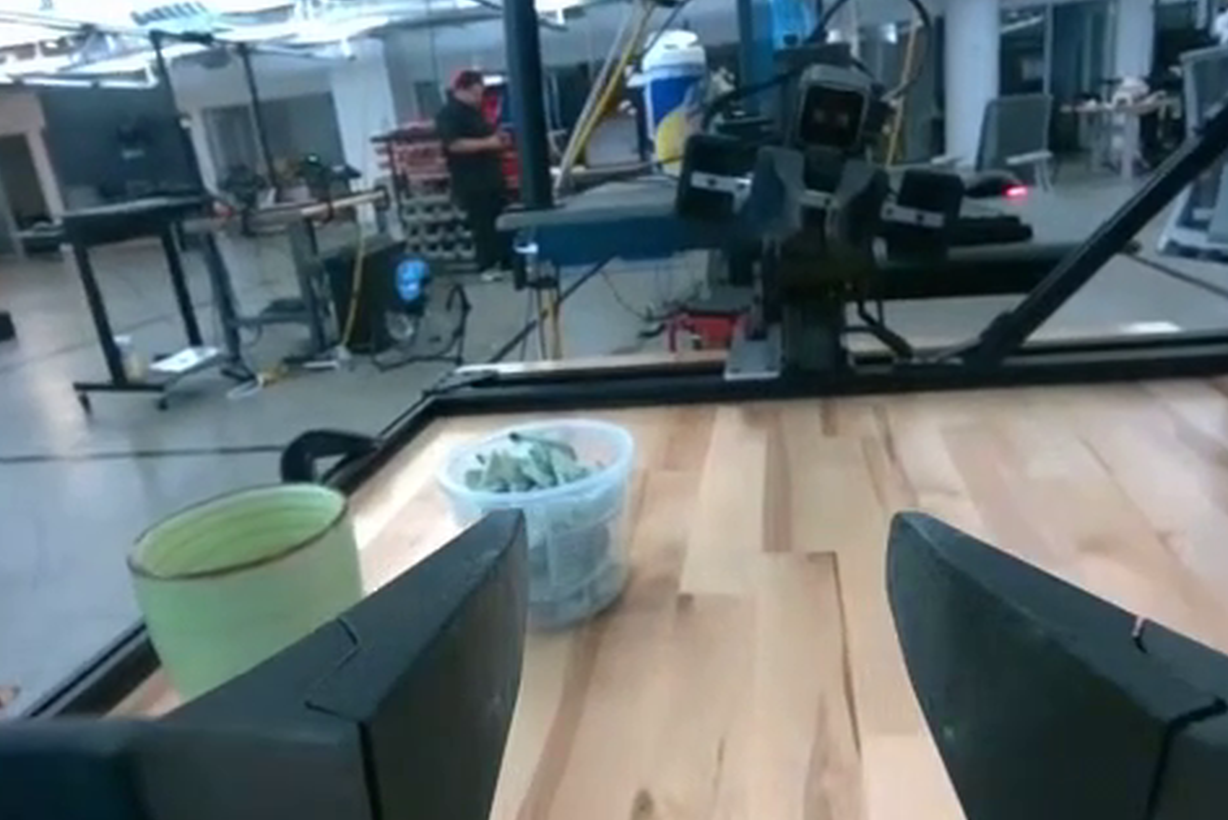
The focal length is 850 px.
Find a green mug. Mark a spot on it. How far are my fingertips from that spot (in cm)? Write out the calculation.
Where the fingertips would meet: at (712, 549), depth ~ 11.0 cm
Green mug: at (248, 563), depth ~ 31.2 cm
Ahead = object depth - fingertip depth = 31.2 - 11.0 = 20.2 cm
Right of the fingertips ~ -15.3 cm
Down from the fingertips ~ 4.1 cm
Distance = sqrt(ahead**2 + right**2 + down**2) = sqrt(20.2**2 + (-15.3)**2 + 4.1**2) = 25.7 cm
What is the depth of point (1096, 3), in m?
3.170
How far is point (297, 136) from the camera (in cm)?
369.9
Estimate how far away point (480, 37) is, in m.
3.571
